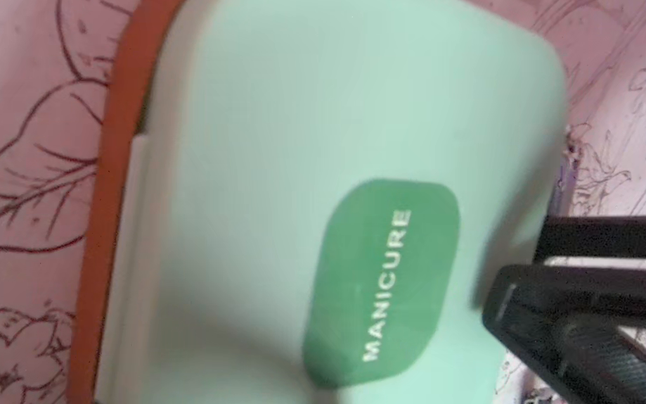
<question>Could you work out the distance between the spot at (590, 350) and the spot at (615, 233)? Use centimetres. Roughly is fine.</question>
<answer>4 centimetres</answer>
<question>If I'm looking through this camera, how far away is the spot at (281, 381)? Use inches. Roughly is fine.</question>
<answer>3 inches</answer>
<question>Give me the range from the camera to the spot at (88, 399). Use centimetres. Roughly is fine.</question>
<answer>7 centimetres</answer>
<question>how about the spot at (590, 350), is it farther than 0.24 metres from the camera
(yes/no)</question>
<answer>no</answer>
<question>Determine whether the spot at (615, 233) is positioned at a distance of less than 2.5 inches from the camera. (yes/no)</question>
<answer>no</answer>
